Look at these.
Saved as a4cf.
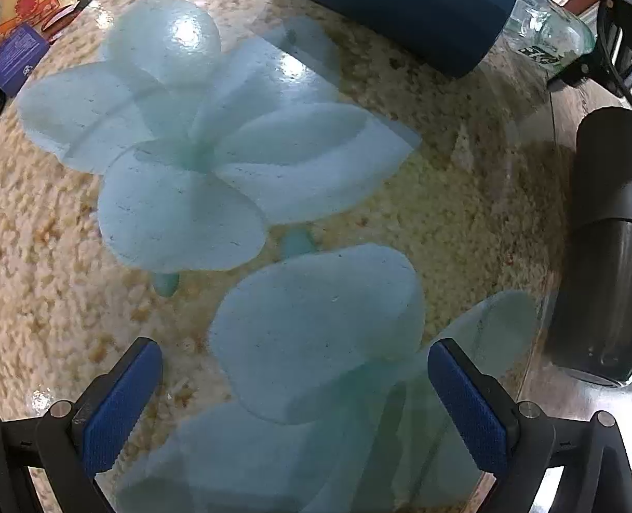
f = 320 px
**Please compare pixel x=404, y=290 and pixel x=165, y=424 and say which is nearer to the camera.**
That's pixel x=165, y=424.

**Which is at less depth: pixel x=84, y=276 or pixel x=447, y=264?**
Pixel x=84, y=276 is in front.

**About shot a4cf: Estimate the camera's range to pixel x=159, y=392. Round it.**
Roughly 10 centimetres.

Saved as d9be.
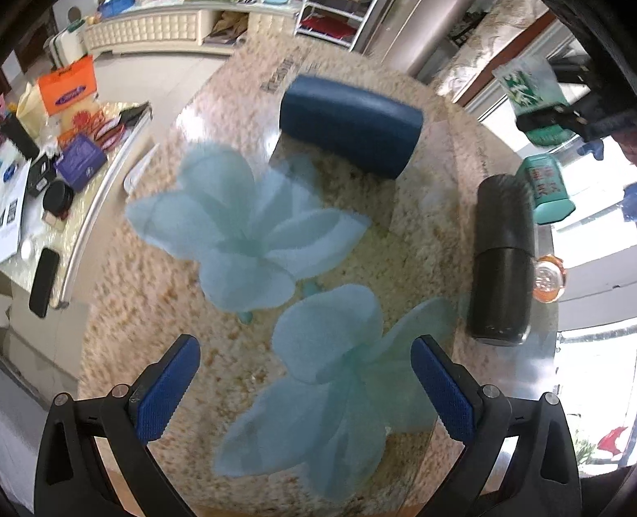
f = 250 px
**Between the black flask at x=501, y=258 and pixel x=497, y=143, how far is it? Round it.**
Roughly 31 centimetres.

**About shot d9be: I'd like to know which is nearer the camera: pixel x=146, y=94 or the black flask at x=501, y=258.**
The black flask at x=501, y=258.

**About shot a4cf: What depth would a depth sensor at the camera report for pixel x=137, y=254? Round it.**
Close to 11 centimetres.

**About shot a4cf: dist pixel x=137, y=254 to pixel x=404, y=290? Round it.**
roughly 11 centimetres

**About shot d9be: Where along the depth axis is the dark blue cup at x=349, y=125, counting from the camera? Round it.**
17 centimetres.

